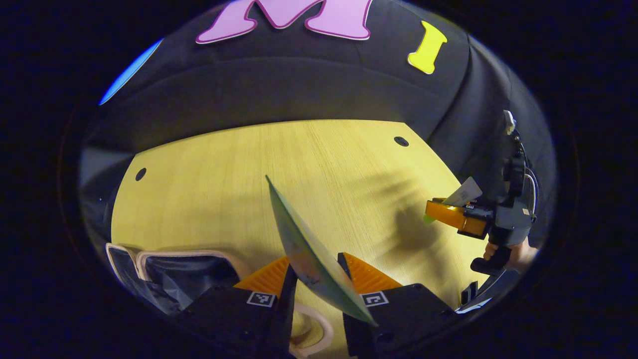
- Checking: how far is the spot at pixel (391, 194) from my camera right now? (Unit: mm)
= 326
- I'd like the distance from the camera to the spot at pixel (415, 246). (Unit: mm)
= 260
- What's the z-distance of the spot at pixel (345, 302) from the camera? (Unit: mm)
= 66
